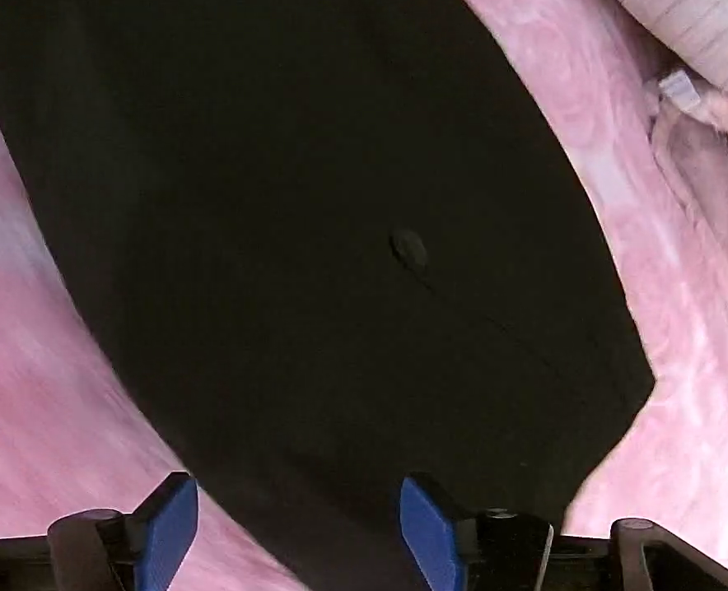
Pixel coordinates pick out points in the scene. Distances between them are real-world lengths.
A straight line from the point at <15, 99> to the point at <261, 58> would be 10.0 cm long.
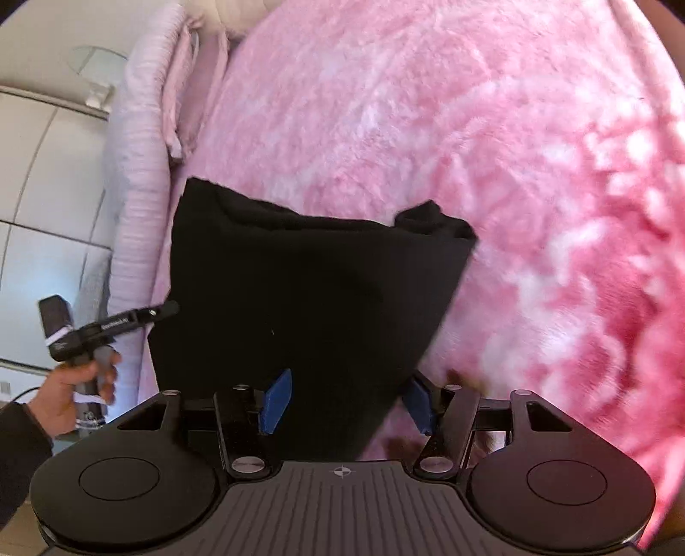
A straight line from the point at <519, 260> to the point at <141, 94> would be 89.8 cm long.
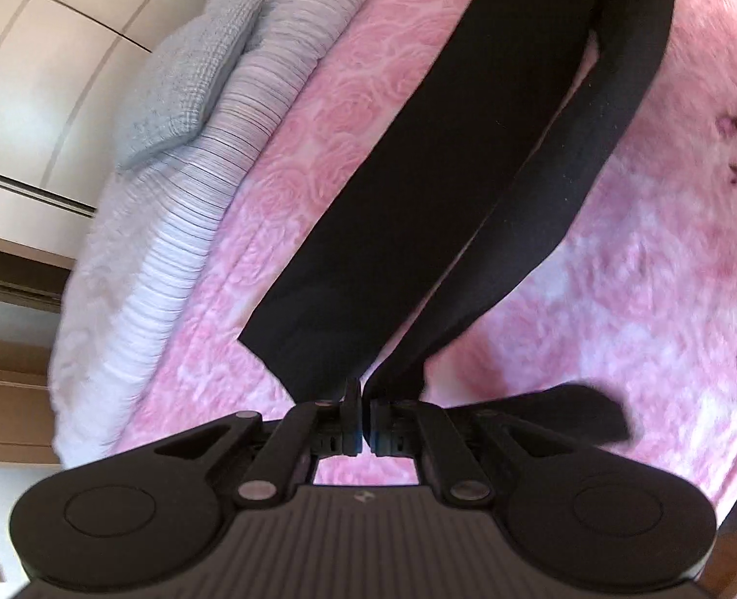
A straight line from the point at <570, 248> to the point at <238, 184> would be 52.1 cm long.
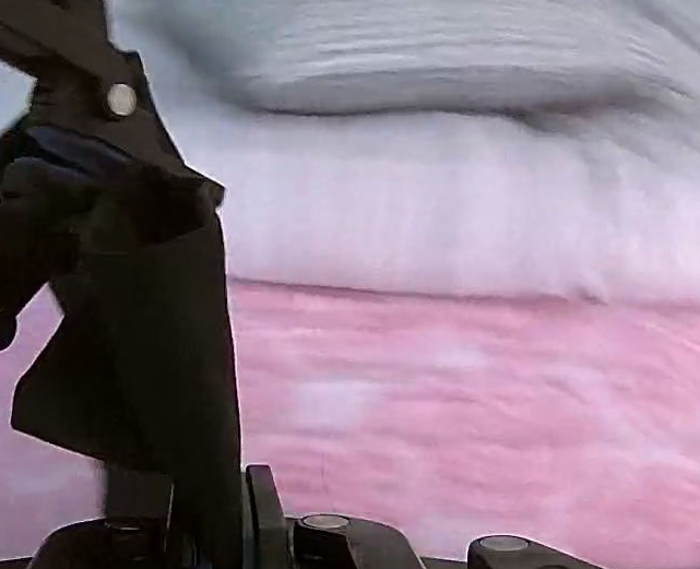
A straight line from the point at <570, 395> to the point at <398, 230> would be 15.4 cm long.
